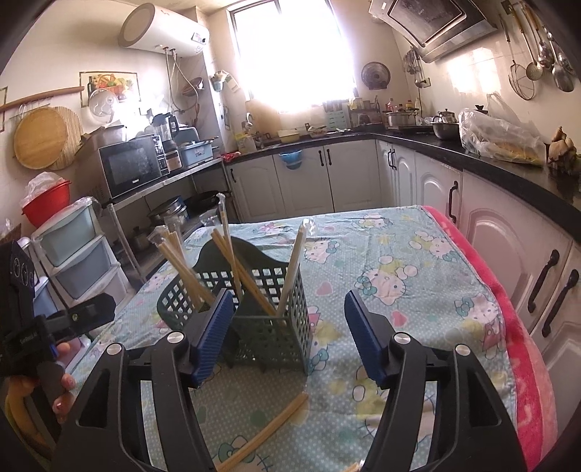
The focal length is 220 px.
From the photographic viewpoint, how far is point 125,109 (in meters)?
1.079

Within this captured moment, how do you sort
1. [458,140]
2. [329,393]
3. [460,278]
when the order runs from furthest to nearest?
[458,140]
[460,278]
[329,393]

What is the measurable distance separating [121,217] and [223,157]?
3.229 feet

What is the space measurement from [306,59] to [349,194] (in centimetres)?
153.5

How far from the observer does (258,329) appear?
0.699ft

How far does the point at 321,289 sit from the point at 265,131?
2.100m

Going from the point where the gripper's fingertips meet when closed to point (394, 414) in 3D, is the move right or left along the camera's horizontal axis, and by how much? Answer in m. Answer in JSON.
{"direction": "right", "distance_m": 0.028}

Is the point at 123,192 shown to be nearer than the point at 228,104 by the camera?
Yes

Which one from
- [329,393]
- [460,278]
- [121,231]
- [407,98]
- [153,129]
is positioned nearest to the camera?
[329,393]

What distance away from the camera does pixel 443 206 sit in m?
0.600

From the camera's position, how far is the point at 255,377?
24.7 cm

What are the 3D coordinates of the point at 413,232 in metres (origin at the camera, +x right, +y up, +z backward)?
(0.293, 0.015, -0.466)

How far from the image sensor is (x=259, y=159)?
1.732 metres

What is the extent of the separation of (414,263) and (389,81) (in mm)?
2130

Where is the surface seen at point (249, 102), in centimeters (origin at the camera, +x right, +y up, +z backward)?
(-41.0, 143.7, -200.4)

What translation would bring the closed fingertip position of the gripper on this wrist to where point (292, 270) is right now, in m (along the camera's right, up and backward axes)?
(0.002, 0.010, -0.063)

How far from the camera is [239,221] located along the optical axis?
1980 mm

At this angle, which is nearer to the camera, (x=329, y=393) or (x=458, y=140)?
(x=329, y=393)

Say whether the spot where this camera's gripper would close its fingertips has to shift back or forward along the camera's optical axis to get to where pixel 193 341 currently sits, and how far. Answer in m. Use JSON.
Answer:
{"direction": "back", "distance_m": 0.053}

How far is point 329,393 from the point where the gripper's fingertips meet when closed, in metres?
0.165

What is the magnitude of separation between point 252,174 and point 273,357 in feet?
5.672

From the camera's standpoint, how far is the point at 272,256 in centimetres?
51.1

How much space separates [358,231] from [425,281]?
0.236 meters

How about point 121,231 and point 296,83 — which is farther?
point 296,83

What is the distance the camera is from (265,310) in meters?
0.254

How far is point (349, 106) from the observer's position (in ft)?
6.023

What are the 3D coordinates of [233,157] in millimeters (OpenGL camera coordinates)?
(-459, 684, -1736)
